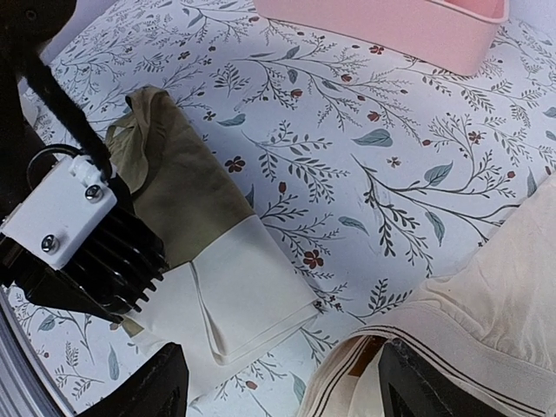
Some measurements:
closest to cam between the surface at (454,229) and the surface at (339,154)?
the surface at (454,229)
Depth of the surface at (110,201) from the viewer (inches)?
3.7in
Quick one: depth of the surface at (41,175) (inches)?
4.8in
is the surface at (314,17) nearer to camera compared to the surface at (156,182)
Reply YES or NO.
NO
